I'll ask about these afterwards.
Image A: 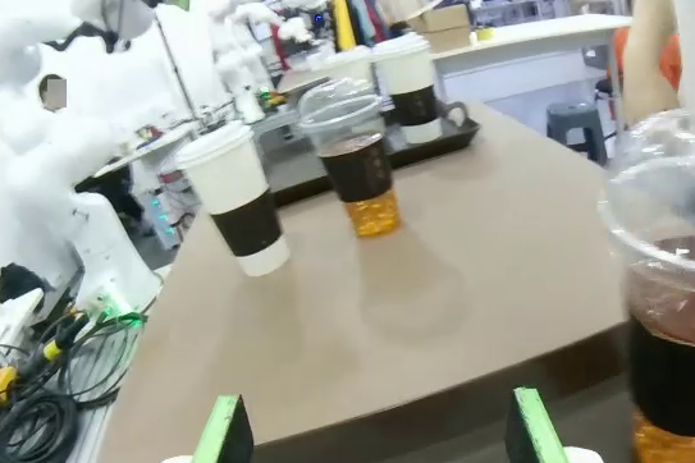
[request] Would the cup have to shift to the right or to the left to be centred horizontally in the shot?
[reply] Right
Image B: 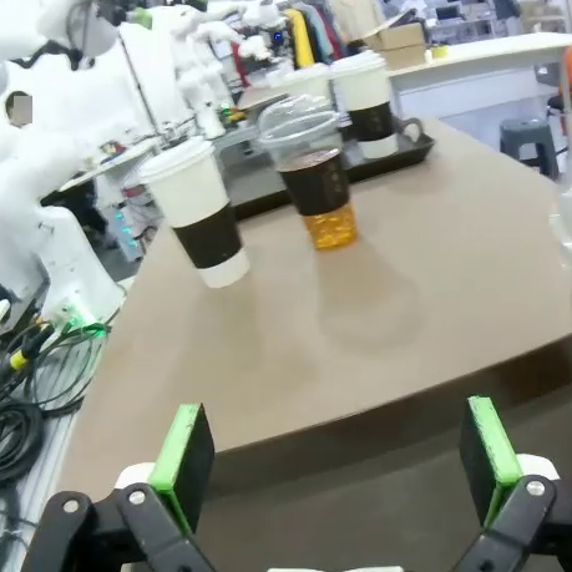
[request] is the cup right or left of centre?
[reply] Left
